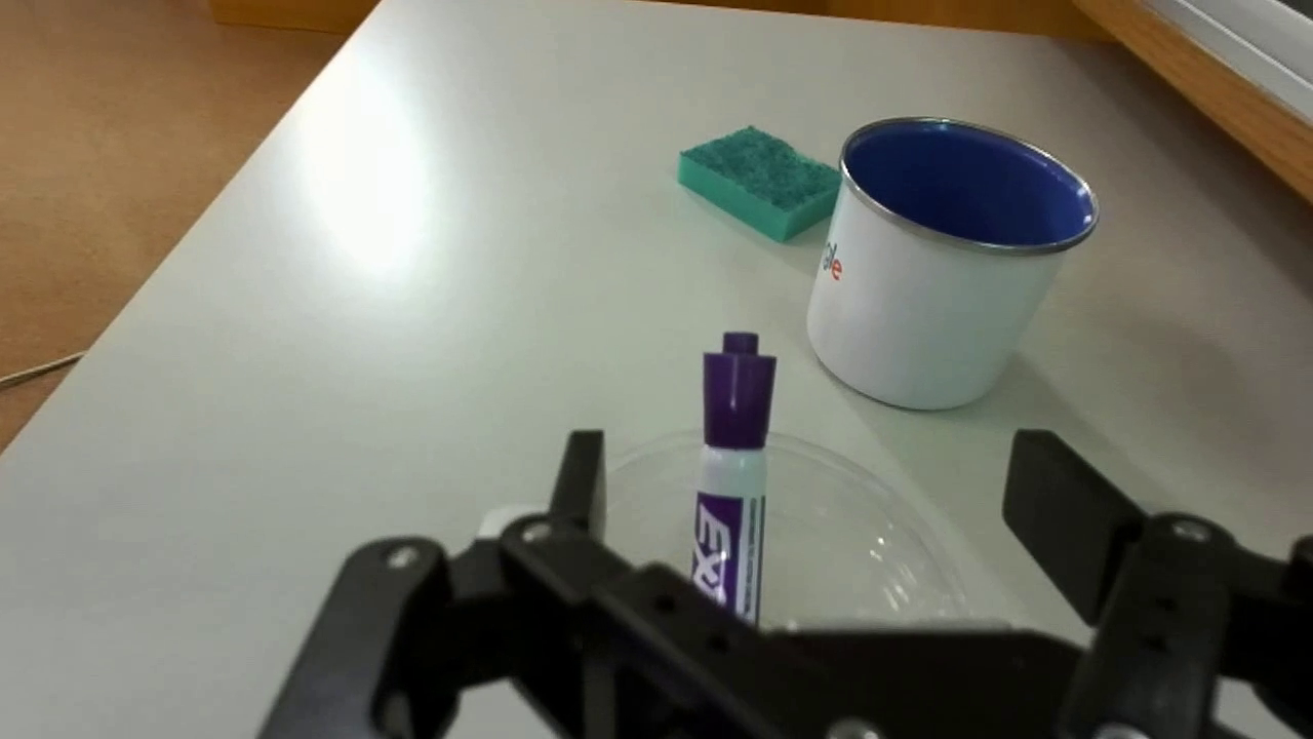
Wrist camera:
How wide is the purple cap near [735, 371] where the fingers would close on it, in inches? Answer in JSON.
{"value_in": 0.7}
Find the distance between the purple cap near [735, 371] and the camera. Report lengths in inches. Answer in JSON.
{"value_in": 7.1}
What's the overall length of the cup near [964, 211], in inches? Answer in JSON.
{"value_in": 5.1}
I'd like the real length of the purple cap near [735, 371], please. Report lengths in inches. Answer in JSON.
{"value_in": 1.1}
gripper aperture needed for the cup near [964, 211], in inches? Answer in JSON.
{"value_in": 3.4}
